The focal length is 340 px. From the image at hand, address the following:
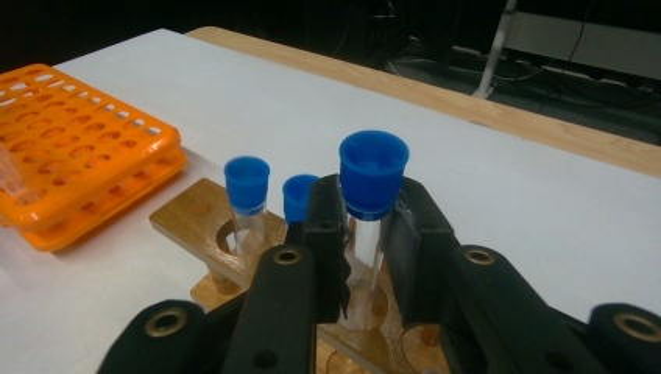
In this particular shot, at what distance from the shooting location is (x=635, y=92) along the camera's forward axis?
1.64m

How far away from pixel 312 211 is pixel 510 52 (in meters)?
2.15

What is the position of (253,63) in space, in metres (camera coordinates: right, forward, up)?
(-0.108, 0.483, 0.178)

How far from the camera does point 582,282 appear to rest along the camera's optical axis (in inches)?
8.95

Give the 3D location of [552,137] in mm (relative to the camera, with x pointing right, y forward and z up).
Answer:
(253, 379, 56)

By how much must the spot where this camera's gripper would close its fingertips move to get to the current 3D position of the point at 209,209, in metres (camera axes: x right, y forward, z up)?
(-0.066, 0.049, -0.002)

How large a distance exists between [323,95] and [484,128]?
18.7cm

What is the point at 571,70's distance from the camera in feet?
5.63

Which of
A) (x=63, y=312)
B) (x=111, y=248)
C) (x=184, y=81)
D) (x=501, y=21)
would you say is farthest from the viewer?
(x=501, y=21)

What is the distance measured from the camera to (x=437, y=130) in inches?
14.08

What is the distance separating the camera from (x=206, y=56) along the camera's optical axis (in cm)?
50.0

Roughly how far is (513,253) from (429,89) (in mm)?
284

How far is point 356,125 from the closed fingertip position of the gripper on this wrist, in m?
0.27

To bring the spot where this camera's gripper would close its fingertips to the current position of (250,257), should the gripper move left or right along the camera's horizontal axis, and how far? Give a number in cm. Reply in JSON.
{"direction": "left", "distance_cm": 4.2}

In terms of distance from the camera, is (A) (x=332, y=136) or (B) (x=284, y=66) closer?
(A) (x=332, y=136)

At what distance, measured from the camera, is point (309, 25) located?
1482mm

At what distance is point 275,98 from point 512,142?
266 mm

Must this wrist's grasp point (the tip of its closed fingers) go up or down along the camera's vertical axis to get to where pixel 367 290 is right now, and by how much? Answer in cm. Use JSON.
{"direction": "down", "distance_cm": 2.0}

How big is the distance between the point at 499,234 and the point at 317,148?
0.585 ft

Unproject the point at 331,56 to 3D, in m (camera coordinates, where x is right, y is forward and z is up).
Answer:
(0.011, 1.562, 0.605)

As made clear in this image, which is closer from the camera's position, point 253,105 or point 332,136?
point 332,136

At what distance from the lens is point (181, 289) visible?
0.23 meters

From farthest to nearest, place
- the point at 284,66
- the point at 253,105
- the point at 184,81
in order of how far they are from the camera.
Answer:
the point at 284,66 → the point at 184,81 → the point at 253,105

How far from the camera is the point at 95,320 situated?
211mm

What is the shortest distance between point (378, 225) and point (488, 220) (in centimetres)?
22.0

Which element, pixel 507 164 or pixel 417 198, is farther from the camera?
pixel 507 164

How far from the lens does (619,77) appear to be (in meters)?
1.64
